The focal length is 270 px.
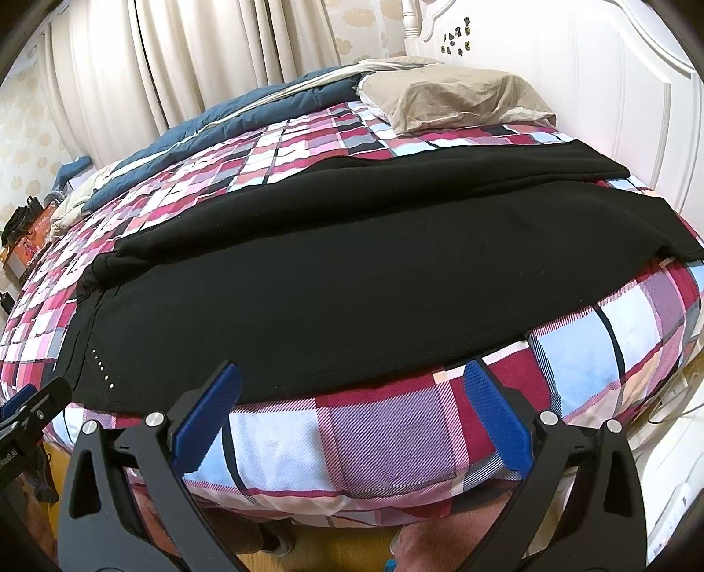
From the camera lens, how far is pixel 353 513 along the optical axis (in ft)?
0.404

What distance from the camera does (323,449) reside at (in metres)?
0.128

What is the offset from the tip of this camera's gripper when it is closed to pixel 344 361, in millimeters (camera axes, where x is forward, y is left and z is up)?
(25, 6, -9)

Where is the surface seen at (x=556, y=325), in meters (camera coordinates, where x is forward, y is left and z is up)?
(0.136, -0.130, -0.027)

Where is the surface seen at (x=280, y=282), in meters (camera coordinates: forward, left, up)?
(0.205, 0.056, 0.001)

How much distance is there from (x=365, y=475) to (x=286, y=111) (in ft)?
3.157

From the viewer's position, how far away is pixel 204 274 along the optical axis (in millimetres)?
230

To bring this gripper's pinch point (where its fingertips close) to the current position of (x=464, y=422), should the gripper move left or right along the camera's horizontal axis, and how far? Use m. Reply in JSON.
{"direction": "right", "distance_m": 0.059}

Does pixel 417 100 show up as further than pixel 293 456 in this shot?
Yes

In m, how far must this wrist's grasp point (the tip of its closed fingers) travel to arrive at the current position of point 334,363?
0.030

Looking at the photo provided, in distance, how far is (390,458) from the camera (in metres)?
0.121

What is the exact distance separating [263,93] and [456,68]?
2.143 ft

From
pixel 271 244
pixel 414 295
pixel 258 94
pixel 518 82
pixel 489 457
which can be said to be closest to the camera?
pixel 489 457

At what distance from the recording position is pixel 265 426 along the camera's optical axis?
0.458 ft

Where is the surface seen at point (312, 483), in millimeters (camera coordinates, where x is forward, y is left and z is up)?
(121, 23, -112)

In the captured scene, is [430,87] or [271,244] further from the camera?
[430,87]

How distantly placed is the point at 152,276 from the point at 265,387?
216 mm

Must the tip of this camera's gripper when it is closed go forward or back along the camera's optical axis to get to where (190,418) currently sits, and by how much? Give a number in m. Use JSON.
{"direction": "back", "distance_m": 0.064}

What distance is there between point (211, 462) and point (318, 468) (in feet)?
0.244

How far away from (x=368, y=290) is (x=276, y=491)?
5.78 inches

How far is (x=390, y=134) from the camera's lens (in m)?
0.454

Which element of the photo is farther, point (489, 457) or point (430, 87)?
point (430, 87)

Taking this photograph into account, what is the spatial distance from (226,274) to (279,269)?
5.3 centimetres

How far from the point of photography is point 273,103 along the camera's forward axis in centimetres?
74.7

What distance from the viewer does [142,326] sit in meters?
0.197

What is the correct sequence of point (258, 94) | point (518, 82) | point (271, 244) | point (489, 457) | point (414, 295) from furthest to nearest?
point (258, 94)
point (518, 82)
point (271, 244)
point (414, 295)
point (489, 457)

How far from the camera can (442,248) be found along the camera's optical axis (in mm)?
199
